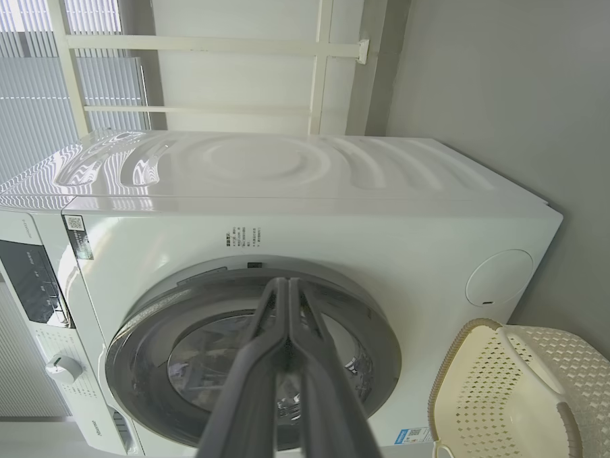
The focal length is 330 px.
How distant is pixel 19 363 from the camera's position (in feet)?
4.865

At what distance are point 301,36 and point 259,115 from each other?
0.288 m

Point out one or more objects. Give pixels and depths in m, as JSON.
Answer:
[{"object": "narrow sticker", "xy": [75, 236], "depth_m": 0.390}, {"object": "control panel", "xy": [29, 282], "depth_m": 0.424}]

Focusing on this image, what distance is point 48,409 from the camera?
164.4cm

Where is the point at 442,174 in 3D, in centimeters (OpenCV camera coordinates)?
(23.0, -9.0, 57.1)

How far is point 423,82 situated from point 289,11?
1.616 ft

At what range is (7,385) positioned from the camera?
1.538 m

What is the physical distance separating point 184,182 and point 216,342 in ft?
0.809

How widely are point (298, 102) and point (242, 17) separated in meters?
0.316

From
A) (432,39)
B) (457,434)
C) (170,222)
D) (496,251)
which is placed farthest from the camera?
(432,39)

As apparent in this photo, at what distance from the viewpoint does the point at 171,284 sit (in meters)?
0.419

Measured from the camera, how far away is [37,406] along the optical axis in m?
1.629

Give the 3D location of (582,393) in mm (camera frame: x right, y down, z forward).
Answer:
(292, 173, 355)

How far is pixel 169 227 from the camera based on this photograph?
1.308 ft

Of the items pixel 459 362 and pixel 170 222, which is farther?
pixel 459 362

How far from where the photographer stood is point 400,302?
19.85 inches

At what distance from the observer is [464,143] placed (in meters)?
0.727

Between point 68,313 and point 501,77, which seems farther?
point 501,77
